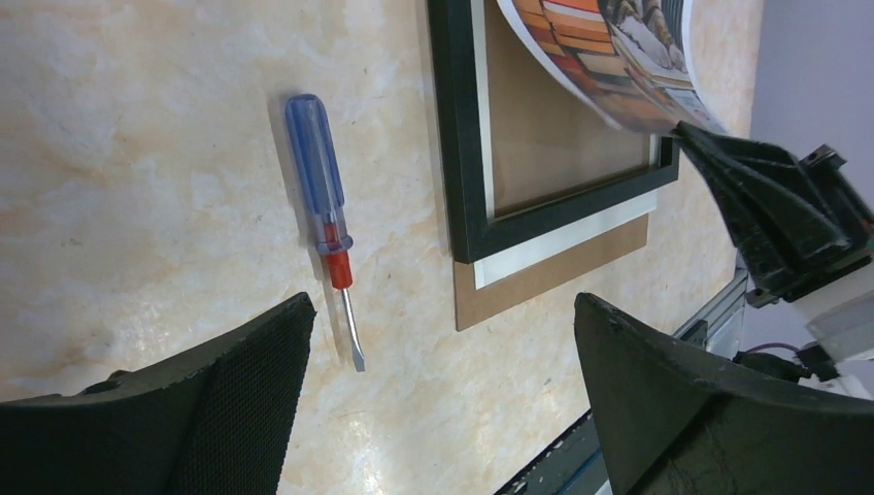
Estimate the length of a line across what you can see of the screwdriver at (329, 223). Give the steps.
Real span ≈ 16.0 cm
Endpoints: (301, 95), (362, 370)
Span in the image = √((362 - 301)² + (370 - 95)²) = 282 px
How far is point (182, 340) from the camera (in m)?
0.214
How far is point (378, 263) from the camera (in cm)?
28.2
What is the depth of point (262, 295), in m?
0.235
